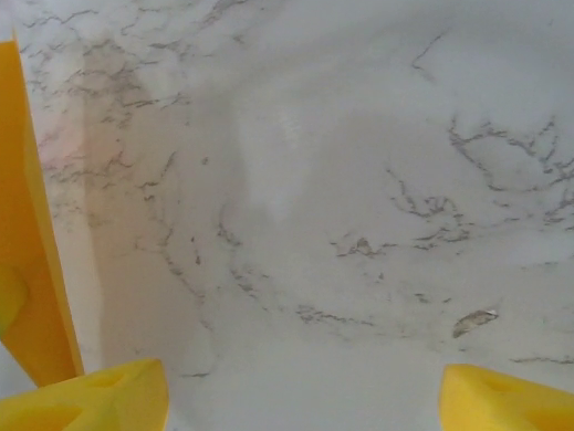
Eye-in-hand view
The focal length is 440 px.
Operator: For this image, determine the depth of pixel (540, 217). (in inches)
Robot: About 4.8 in
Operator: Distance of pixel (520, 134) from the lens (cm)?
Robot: About 12.7 cm
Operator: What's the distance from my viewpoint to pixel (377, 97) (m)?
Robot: About 0.152 m
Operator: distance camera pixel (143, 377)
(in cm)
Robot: About 8.3 cm
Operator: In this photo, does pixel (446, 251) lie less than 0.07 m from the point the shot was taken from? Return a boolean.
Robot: False
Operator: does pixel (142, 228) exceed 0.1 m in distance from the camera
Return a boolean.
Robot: True
